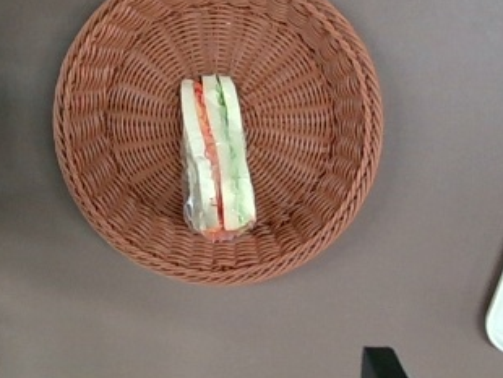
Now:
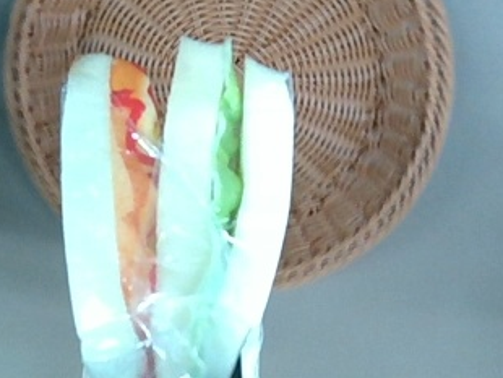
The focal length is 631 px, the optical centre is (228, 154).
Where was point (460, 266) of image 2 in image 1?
[402, 273]
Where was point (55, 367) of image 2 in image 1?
[74, 357]
